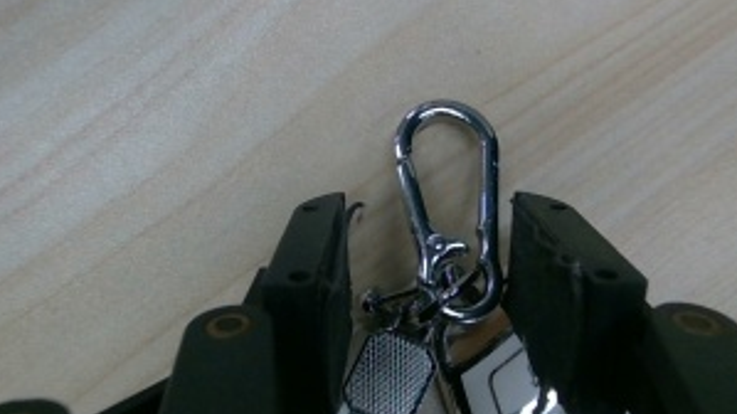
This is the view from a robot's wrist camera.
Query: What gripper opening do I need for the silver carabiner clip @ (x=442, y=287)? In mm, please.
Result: That'd be about 16 millimetres.
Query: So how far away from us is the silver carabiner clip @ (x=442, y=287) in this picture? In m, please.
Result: It's about 0.092 metres away.
